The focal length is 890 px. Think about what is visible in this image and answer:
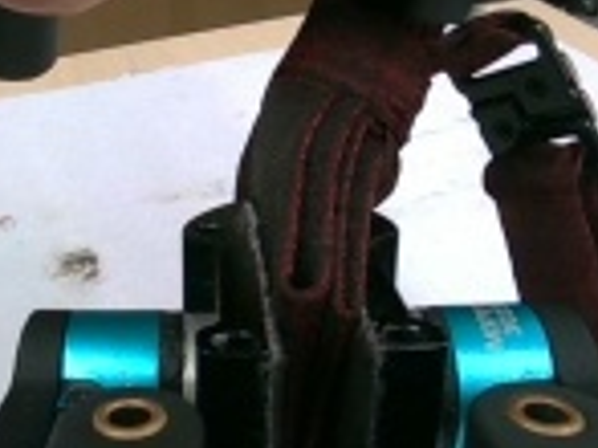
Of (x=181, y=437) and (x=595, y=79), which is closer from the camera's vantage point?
(x=181, y=437)

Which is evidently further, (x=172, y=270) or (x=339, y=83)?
(x=172, y=270)

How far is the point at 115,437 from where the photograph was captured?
0.07 m

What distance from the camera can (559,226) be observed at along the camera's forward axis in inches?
4.58

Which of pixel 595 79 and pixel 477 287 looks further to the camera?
pixel 595 79

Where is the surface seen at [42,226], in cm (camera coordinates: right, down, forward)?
(-11.7, 0.1, 39.3)

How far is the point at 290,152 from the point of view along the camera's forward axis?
0.333 ft

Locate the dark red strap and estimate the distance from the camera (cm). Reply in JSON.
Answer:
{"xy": [307, 226], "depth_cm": 10.0}

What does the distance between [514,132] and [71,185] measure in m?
0.34

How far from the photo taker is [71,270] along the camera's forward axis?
14.37 inches

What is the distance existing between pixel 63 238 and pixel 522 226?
296 millimetres

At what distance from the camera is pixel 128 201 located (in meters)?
0.41

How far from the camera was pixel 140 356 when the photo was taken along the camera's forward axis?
0.09 meters

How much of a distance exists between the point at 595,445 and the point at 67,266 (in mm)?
321

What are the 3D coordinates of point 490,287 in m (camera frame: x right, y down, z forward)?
(0.075, 0.026, 0.367)

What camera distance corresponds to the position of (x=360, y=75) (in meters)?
0.10

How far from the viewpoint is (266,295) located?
0.10 metres

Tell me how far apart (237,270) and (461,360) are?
0.03 meters
